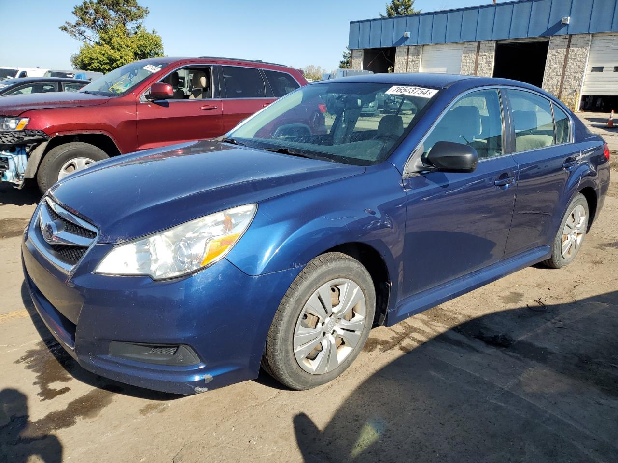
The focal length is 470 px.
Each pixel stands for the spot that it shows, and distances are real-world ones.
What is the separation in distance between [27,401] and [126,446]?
68 cm

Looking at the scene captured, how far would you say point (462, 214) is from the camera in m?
3.05

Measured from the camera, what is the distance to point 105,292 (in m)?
2.06

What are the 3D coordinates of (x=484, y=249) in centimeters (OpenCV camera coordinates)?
(123, 12, 333)

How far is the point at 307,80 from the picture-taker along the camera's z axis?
26.2 ft

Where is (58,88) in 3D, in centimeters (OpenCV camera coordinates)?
(-509, -290, 964)

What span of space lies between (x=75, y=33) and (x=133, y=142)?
4652 cm

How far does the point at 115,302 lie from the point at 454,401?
1797mm

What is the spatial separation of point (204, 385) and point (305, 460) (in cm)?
56

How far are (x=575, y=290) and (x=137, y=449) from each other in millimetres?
3664

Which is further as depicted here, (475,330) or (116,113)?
(116,113)

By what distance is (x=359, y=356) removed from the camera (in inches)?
116

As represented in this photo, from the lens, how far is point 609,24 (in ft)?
84.2

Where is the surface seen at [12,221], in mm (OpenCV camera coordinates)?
(-3454, -115, 5523)

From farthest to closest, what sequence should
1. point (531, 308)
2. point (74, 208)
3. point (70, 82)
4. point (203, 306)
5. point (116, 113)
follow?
point (70, 82)
point (116, 113)
point (531, 308)
point (74, 208)
point (203, 306)

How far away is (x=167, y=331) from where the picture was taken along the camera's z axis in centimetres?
205

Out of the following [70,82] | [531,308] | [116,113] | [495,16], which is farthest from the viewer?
[495,16]

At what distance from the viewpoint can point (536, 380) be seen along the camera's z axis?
276 centimetres

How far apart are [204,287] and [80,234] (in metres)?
0.75

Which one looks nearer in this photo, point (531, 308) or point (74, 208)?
point (74, 208)

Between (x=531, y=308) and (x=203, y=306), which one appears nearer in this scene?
(x=203, y=306)

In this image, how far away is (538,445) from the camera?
88.4 inches

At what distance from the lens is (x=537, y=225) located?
12.4 feet
